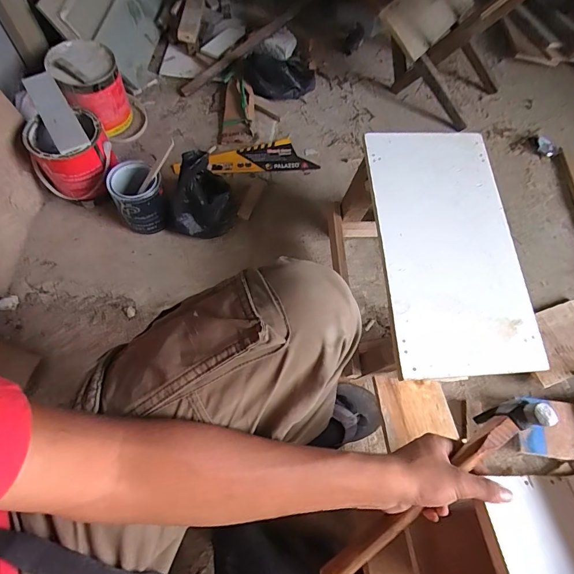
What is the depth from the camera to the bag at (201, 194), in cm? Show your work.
Opposite edges: (200, 150), (200, 239)
True size across the line of sight ≈ 20.0 cm
Apparent size = 239 - 150 = 89 px
Focal length ≈ 370 px
Distance = focal length · true size / apparent size = 370 · 20.0 / 89 = 83.1 cm
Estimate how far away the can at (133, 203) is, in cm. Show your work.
Opposite edges: (139, 160), (139, 234)
True size across the line of sight ≈ 16.5 cm
Apparent size = 234 - 160 = 74 px
Distance = focal length · true size / apparent size = 370 · 16.5 / 74 = 82.5 cm
